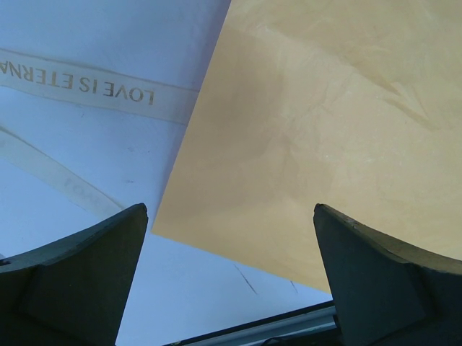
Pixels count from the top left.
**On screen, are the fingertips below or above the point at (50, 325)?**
above

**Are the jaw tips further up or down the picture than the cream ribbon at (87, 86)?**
down

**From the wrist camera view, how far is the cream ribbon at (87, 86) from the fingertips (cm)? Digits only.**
13.3

